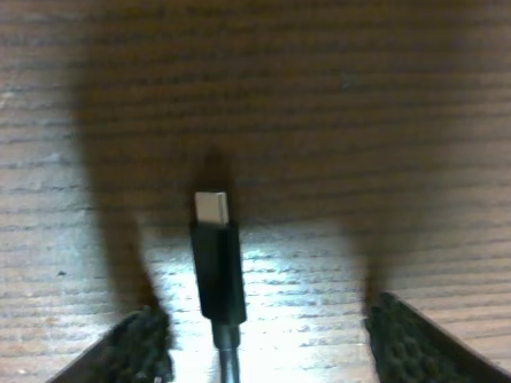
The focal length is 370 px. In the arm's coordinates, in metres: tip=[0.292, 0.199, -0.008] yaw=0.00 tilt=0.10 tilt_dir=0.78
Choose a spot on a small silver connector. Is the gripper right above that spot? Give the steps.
Small silver connector: at (213, 213)
Spot straight below the gripper: (249, 326)
Gap right in the image ~ -0.008 m
Gap up in the image ~ 0.035 m
Image right, in the arm's axes = (cos(yaw), sin(yaw)) = (cos(0.00), sin(0.00)) = (1.000, 0.000)
Image up, in the arm's axes = (-sin(yaw), cos(yaw)) = (0.000, 1.000)
Move = gap right * image right + gap up * image up = -0.008 * (1.000, 0.000) + 0.035 * (0.000, 1.000) = (-0.008, 0.035) m
Goal = tip + move = (0.292, 0.199) + (-0.008, 0.035) = (0.284, 0.234) m
Length of the move = sqrt((-0.008)**2 + 0.035**2) = 0.036 m
Lined up (within 0.02 m)? 0.036 >= 0.02, so no
